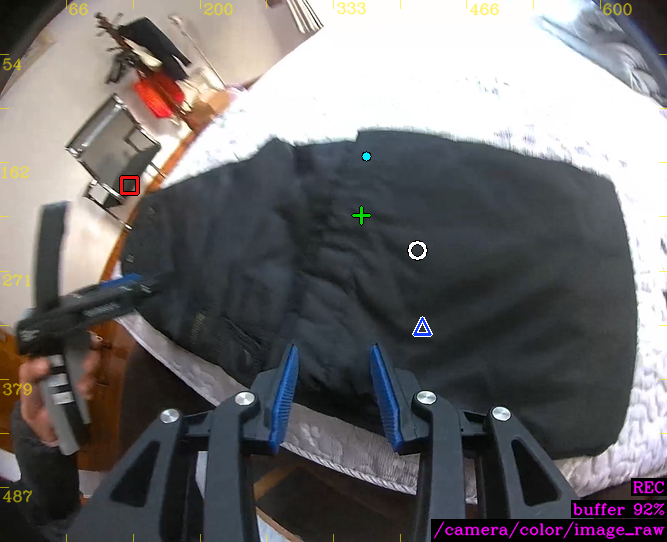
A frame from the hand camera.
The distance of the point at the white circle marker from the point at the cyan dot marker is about 8.3 centimeters.
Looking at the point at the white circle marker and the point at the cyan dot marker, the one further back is the point at the cyan dot marker.
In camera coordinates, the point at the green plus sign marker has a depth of 15.7 centimeters.
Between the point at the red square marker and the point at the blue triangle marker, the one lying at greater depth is the point at the red square marker.
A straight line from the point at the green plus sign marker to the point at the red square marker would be 158.8 centimeters long.
